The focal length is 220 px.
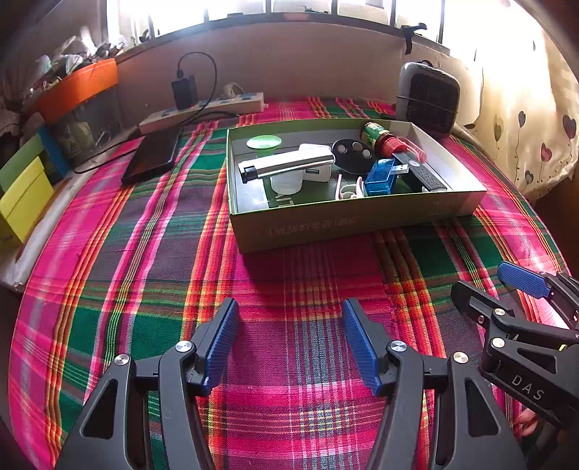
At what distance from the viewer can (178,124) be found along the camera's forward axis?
331 millimetres

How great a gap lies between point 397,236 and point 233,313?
0.430 feet

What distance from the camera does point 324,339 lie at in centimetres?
11.4

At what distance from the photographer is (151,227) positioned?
0.170 meters

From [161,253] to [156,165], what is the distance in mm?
140

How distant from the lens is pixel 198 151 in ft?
0.817

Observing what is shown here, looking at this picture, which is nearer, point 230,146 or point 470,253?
point 470,253

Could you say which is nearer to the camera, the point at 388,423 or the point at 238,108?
the point at 388,423

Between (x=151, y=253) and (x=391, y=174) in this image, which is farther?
(x=391, y=174)

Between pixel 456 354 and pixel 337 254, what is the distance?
3.99 inches

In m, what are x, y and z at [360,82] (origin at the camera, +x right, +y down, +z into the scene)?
(0.166, -0.379, 0.395)

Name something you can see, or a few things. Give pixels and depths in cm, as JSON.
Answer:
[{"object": "power strip", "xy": [246, 106], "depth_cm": 34.0}, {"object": "bright plaid cloth", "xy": [145, 253], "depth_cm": 15.2}, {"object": "plugged-in charger", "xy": [185, 90], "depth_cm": 31.1}]

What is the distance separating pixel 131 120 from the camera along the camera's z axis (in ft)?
1.326

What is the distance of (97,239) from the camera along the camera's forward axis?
0.536ft

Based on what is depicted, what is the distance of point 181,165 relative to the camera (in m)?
0.227

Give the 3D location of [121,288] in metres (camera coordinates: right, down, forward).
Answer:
(-0.126, 0.032, 0.131)

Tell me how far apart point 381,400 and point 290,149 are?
244 millimetres

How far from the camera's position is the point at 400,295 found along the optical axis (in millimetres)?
129
